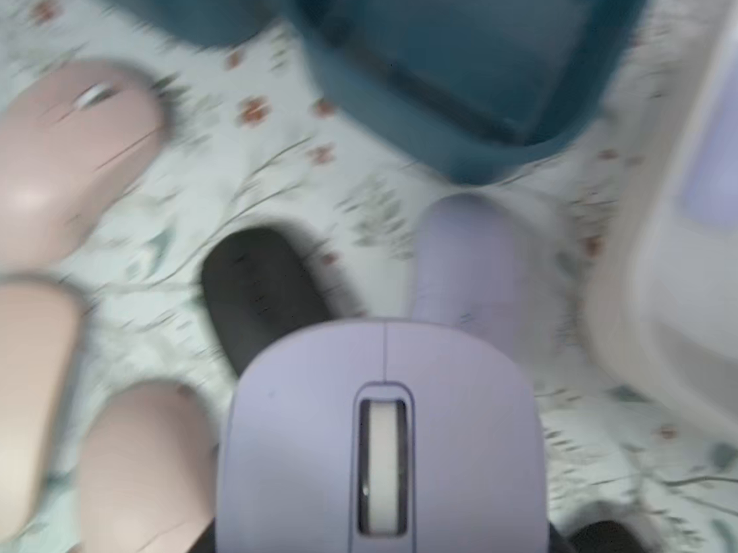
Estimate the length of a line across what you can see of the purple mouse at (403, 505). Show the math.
True size ≈ 5.1 cm
Opposite edges: (217, 505), (546, 505)
Apparent size = 546 − 217 = 329 px
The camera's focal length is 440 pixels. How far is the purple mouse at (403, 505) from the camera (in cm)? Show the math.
Distance from the camera = focal length × true size ÷ apparent size = 440 × 5.1 ÷ 329 = 6.8 cm
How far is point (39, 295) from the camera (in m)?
0.217
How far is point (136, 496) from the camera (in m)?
0.188
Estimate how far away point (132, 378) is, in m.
0.229
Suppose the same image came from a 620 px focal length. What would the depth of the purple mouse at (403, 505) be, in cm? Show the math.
Distance from the camera = focal length × true size ÷ apparent size = 620 × 5.1 ÷ 329 = 9.6 cm
